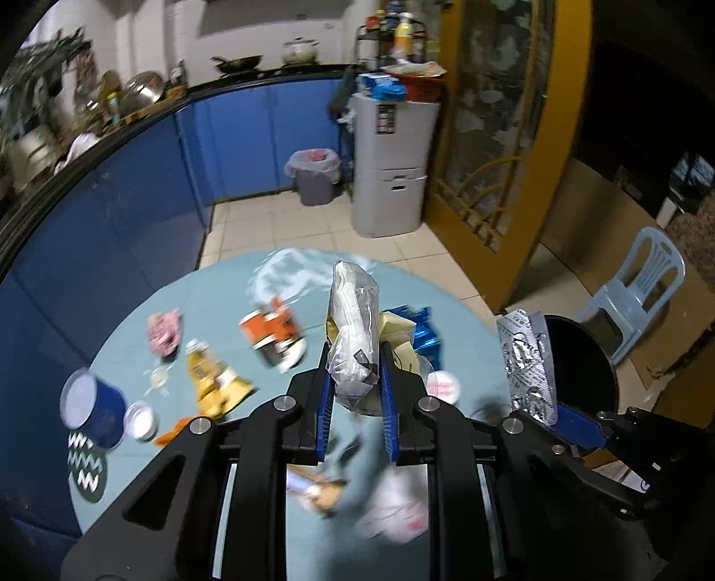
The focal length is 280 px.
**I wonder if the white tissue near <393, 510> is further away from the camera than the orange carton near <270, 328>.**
No

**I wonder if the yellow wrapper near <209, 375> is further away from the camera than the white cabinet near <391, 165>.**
No

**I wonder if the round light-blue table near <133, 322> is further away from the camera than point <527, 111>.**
No

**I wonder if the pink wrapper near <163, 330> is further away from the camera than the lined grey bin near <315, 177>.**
No

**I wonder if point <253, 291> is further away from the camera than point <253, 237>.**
No

